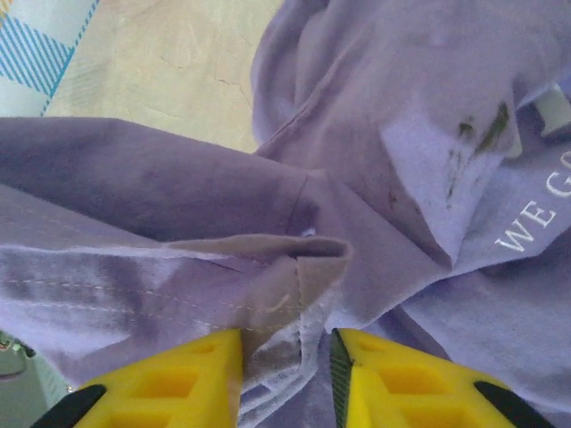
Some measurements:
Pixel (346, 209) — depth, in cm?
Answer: about 13.5 cm
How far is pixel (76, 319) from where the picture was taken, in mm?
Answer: about 101 mm
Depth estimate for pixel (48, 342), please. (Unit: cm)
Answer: about 10.7 cm
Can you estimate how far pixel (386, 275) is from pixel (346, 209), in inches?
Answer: about 1.1 in
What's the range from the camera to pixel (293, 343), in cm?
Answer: about 9.0 cm
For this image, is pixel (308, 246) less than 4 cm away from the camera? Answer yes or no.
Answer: no
